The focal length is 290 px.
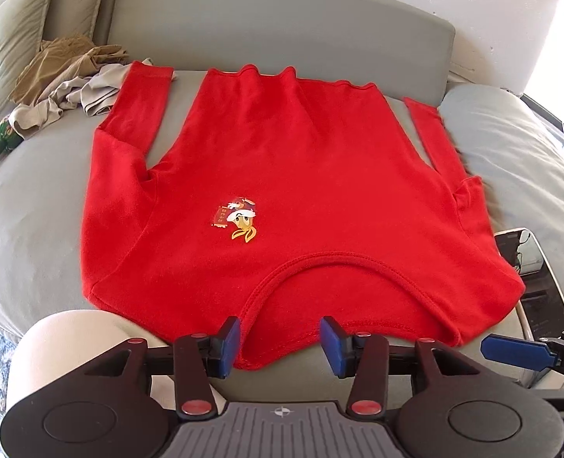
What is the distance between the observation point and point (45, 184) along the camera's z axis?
28.3 cm

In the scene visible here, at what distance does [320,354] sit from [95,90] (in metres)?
0.573

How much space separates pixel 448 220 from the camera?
0.285 m

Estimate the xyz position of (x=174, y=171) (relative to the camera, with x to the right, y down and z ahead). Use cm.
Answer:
(-10.9, -6.0, 27.9)

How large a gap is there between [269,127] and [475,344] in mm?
367

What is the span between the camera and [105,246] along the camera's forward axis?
19.7 cm

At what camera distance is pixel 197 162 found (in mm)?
306

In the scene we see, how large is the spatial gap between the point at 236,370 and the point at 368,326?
0.328 ft

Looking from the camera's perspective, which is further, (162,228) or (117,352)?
(162,228)

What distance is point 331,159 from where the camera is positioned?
13.88 inches

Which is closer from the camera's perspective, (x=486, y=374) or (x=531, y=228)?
(x=486, y=374)

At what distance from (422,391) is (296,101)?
46.6 centimetres

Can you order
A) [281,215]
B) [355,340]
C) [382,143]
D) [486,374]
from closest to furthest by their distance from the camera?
[486,374]
[355,340]
[281,215]
[382,143]

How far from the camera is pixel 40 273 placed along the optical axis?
20.2 centimetres

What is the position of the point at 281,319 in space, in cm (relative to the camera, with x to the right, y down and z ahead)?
(-0.1, 6.3, 19.4)

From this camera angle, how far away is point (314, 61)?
57.4cm

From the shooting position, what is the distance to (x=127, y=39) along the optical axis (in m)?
0.556

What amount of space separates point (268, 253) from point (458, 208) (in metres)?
0.236

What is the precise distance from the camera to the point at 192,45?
568 mm

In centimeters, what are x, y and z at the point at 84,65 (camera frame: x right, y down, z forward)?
(-39.7, -34.2, 41.3)

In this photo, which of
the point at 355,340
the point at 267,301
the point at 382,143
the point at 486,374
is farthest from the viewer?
the point at 382,143

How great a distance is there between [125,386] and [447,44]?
808 mm
